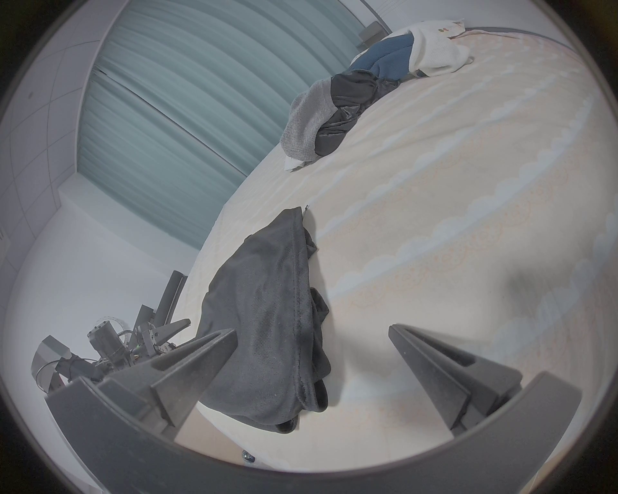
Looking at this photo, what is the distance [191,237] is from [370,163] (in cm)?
265.2

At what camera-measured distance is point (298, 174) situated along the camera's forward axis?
0.35 m

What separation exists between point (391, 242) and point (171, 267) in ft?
9.06

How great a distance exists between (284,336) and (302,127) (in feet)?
1.11

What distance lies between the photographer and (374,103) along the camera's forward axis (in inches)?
11.30

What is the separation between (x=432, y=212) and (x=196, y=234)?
2642 millimetres

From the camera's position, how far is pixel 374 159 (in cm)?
18.5

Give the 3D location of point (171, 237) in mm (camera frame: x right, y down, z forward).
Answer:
(-2108, -152, 2105)

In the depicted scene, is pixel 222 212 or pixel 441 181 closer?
pixel 441 181

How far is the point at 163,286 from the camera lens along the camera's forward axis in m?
2.03

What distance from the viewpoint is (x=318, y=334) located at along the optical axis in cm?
11.5

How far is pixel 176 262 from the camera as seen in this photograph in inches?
80.63

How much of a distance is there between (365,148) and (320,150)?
0.364 ft

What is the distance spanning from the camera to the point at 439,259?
0.09m

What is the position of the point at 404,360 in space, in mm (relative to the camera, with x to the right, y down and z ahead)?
(53, 63, 74)

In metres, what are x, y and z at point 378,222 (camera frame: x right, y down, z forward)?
(0.061, -0.022, 0.138)

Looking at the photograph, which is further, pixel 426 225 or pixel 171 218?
pixel 171 218

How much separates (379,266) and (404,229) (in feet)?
0.12

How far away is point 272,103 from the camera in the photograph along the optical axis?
109.6 centimetres

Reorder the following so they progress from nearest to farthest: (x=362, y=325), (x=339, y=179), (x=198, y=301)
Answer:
(x=362, y=325) < (x=339, y=179) < (x=198, y=301)

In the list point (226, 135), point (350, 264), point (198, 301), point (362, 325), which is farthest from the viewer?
point (226, 135)

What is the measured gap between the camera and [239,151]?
137.9 cm
